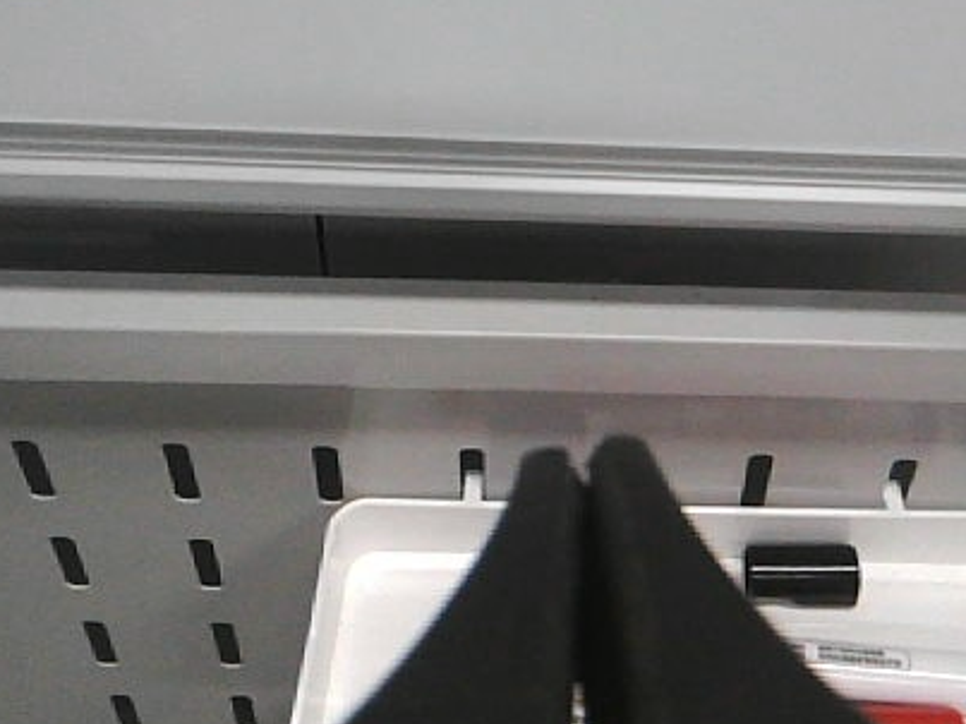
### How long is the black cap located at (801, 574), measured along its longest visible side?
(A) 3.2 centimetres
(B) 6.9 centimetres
(A)

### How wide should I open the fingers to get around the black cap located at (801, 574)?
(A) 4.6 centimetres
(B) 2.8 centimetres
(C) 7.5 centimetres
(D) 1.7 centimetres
(D)

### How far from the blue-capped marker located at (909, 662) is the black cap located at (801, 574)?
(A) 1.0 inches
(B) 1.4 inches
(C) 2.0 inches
(B)

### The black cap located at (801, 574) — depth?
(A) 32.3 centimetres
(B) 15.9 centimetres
(A)

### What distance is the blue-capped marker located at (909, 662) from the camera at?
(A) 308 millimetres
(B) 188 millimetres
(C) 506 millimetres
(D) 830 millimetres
(A)

